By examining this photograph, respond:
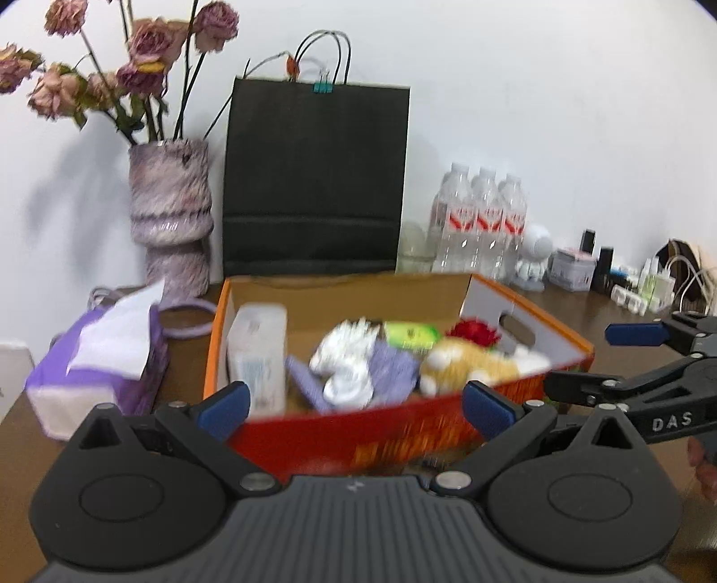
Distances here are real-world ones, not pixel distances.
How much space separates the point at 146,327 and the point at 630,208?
43.87 inches

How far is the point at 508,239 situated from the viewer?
596mm

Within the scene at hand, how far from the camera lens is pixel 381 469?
0.717 ft

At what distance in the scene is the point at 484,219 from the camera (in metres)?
0.565

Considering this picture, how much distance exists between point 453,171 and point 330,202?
251 mm

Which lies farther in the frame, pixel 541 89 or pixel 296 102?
pixel 541 89

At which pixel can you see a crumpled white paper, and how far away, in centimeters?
(347, 358), 28.0 centimeters

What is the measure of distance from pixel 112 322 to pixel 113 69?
1.617 ft

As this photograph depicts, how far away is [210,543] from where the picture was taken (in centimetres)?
3.9

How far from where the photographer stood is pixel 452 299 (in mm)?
452

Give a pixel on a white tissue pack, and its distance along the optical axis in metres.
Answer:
(257,354), 0.220 metres

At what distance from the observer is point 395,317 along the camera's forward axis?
437 mm

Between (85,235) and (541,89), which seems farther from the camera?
(541,89)

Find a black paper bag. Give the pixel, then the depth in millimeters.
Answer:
(313, 179), 431 millimeters

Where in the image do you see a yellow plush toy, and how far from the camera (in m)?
[466, 361], 0.270 m

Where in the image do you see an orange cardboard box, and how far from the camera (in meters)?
[395,430], 0.201 meters

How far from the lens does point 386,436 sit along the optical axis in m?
0.202

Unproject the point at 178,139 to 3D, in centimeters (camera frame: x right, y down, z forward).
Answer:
(-23.9, -21.8, 36.5)

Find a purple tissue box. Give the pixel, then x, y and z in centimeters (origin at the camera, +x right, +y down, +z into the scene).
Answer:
[98, 358], at (-19.4, 4.3, 19.5)

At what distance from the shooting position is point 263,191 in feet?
1.376

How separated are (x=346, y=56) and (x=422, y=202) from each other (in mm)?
300

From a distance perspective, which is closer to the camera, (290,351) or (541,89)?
(290,351)

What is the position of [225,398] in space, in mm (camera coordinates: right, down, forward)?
(-49, 36, 116)
